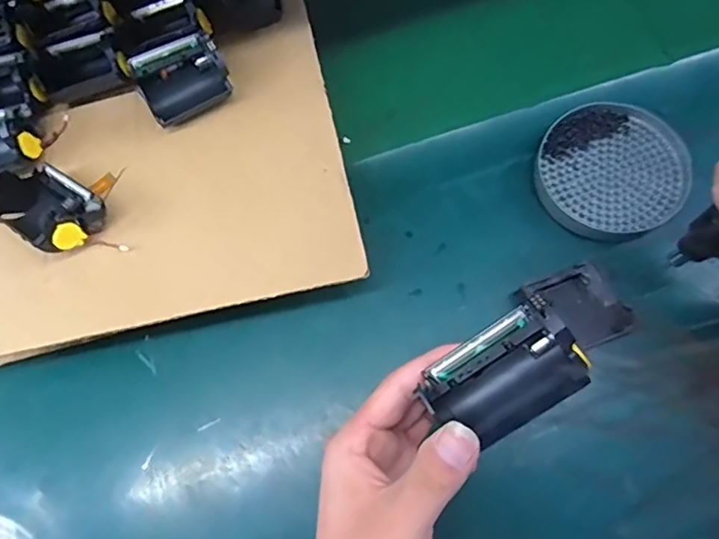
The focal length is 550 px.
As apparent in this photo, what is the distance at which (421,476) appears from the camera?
0.763 feet

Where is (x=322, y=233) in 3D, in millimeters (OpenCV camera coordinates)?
(-27, -27, 401)

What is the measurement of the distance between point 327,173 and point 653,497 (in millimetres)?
345

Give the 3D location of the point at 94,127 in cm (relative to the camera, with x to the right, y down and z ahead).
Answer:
(-21.8, -11.7, 44.4)

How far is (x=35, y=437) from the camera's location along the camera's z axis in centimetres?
40.7

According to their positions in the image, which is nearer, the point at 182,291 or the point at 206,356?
the point at 182,291

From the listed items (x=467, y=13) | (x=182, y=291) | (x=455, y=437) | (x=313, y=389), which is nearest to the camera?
(x=455, y=437)

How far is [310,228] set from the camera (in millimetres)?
403

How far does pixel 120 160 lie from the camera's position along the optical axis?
432 millimetres

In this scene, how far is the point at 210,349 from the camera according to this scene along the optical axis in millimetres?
432

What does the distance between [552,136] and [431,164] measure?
10.1cm

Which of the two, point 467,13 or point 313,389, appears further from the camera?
point 467,13

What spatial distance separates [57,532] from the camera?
1.272 ft

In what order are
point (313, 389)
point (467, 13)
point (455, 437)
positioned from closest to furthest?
point (455, 437) → point (313, 389) → point (467, 13)

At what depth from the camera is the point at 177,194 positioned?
0.421 m

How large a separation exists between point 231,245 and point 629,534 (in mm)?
367

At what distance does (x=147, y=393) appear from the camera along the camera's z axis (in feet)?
1.380

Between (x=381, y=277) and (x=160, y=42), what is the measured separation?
0.838 ft

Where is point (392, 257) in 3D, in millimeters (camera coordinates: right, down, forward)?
(27, -10, 447)

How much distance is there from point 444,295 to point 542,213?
10.5 cm

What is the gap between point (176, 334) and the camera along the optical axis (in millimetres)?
435

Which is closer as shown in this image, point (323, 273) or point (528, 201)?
point (323, 273)

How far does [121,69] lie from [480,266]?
32.8 centimetres
